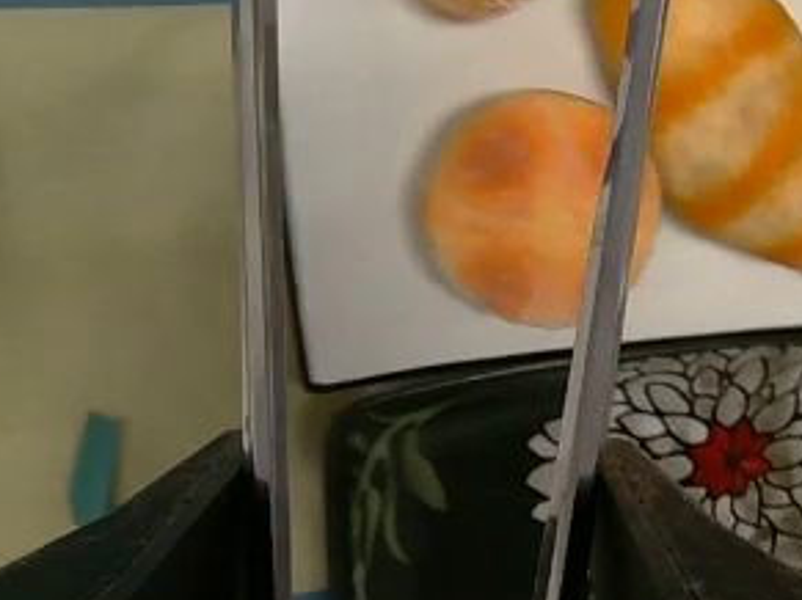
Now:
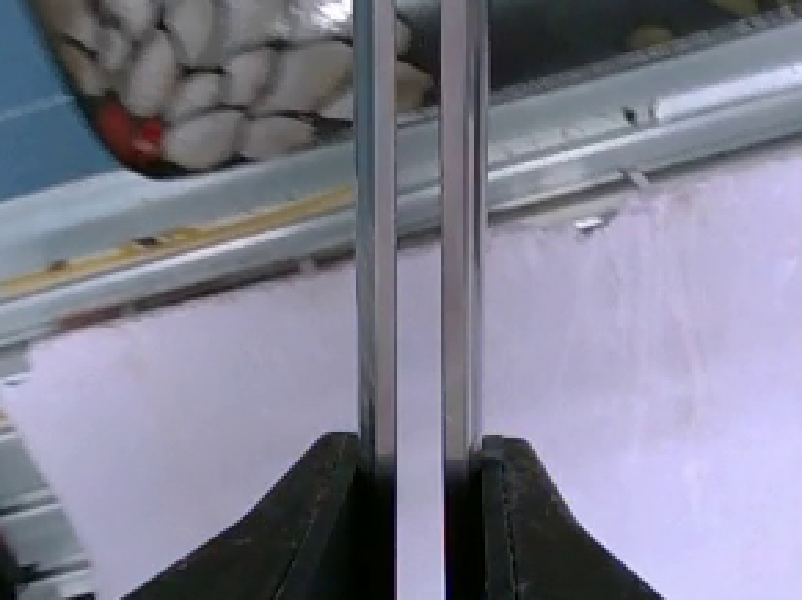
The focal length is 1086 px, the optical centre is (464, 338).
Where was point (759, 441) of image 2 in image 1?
out of view
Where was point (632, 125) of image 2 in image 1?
out of view
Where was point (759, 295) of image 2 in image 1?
out of view
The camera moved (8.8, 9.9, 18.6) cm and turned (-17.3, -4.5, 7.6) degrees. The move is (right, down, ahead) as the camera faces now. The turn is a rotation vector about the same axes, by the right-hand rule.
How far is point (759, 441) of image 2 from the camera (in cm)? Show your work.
Match in image 1: out of view, so can't triangulate
Depth by eye ≈ 35.9 cm
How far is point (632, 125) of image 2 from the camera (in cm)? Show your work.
Match in image 1: out of view, so can't triangulate
Depth by eye ≈ 28.0 cm
